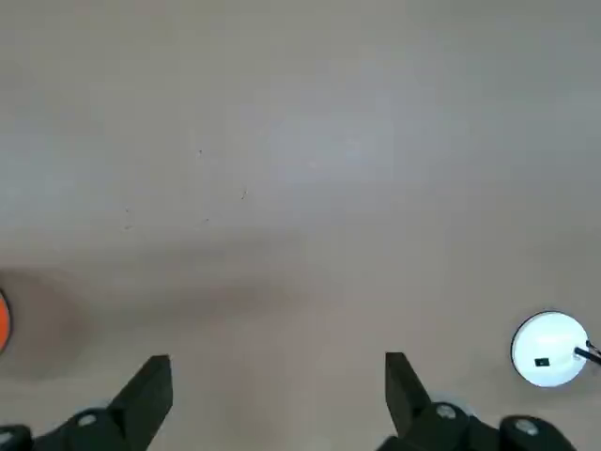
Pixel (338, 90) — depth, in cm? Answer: It's about 58.6 centimeters away.
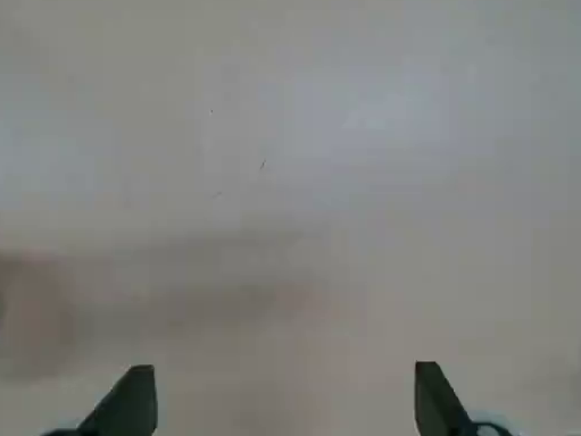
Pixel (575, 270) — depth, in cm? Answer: It's about 61.2 centimeters away.
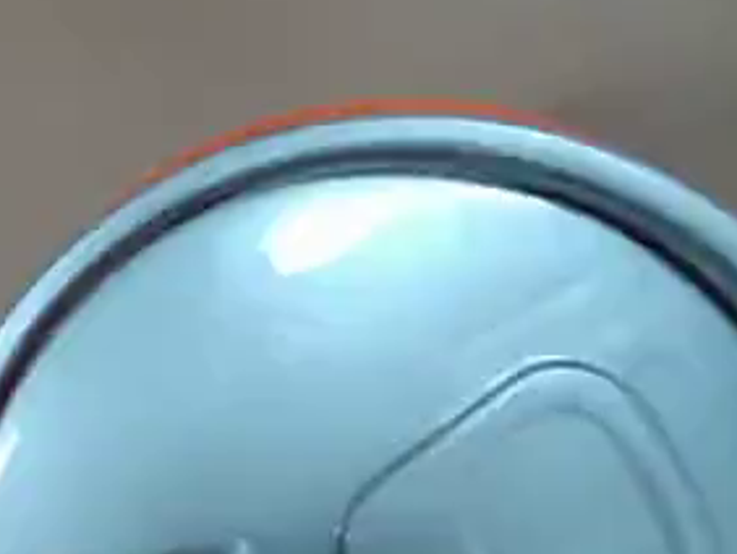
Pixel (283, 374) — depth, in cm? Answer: It's about 16.0 centimeters away.
